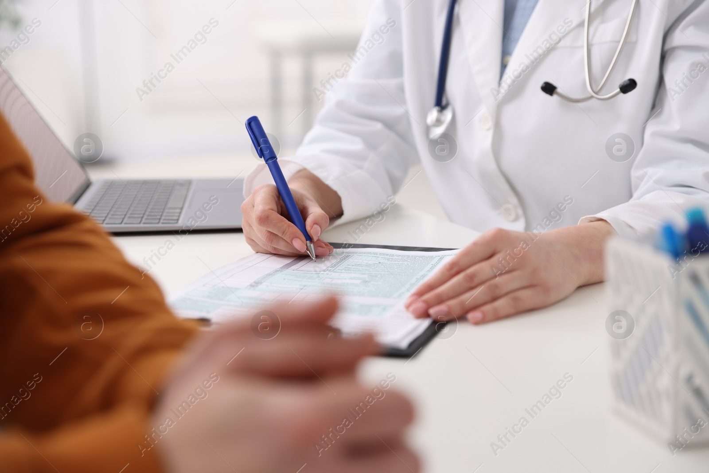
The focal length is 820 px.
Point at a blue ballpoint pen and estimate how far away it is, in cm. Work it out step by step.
Location: (277, 177)
Opposite edges: (250, 118), (314, 259)
Span in pixels = √((314 − 250)² + (259 − 118)²) = 155 px
Real span ≈ 15.9 cm
Depth = focal length × real span / span in pixels = 820 × 15.9 / 155 = 84.1 cm
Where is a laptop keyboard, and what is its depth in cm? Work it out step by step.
Location: (138, 201)
Opposite edges: (81, 210), (186, 197)
Span in pixels = √((186 − 81)² + (210 − 197)²) = 106 px
Real span ≈ 12.9 cm
Depth = focal length × real span / span in pixels = 820 × 12.9 / 106 = 99.8 cm
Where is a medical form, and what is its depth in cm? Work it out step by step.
Location: (315, 280)
Opposite edges: (172, 297), (455, 252)
Span in pixels = √((455 − 172)² + (297 − 252)²) = 287 px
Real span ≈ 25.1 cm
Depth = focal length × real span / span in pixels = 820 × 25.1 / 287 = 71.7 cm
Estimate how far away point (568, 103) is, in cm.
96.1
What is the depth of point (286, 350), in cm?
42.3
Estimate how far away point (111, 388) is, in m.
0.49
